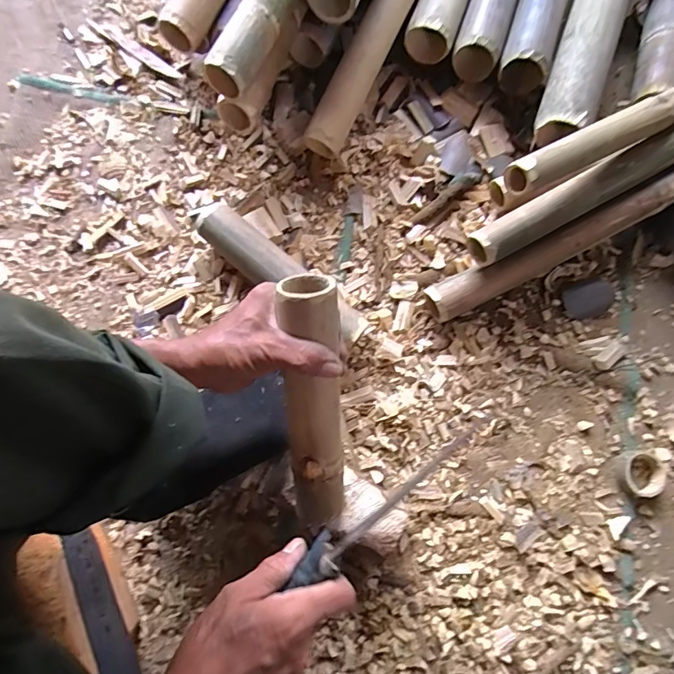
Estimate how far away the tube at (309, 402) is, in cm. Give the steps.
Opposite edges: (304, 273), (328, 527)
True size ≈ 24.3 cm
Size in pixels = √((328 − 304)² + (527 − 273)²) = 255 px
Focal length ≈ 450 px
Distance from the camera = focal length × true size ÷ size in pixels = 450 × 24.3 ÷ 255 = 42.9 cm
